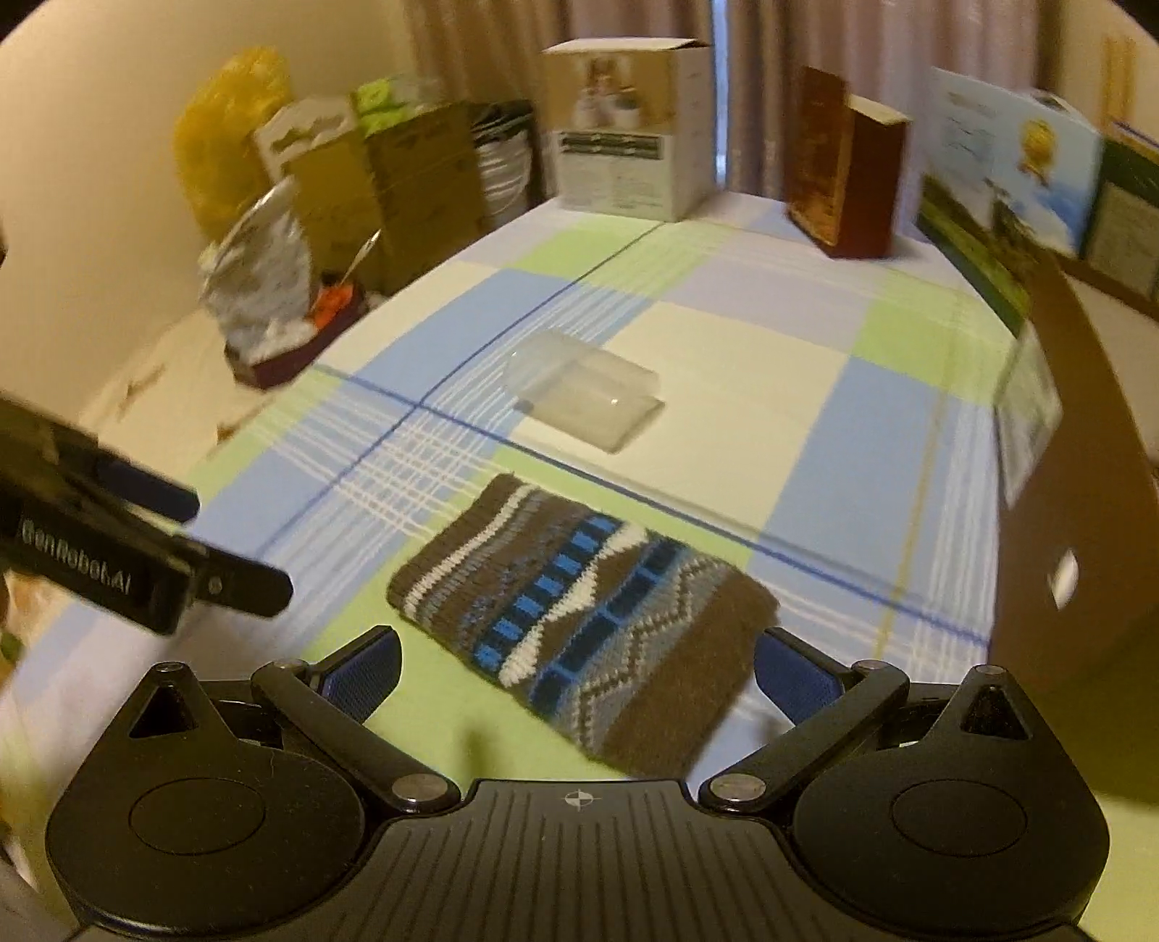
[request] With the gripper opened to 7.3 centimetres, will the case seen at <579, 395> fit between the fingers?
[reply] Yep
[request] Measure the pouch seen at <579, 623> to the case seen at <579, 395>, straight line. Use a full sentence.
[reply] The case seen at <579, 395> lies at a distance from the pouch seen at <579, 623> of about 15.4 centimetres.
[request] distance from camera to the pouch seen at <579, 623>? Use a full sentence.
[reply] From the viewpoint of this photo, the pouch seen at <579, 623> is 19.8 centimetres away.
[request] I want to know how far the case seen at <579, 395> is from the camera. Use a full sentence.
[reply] The distance between the lens and the case seen at <579, 395> is 30.9 centimetres.
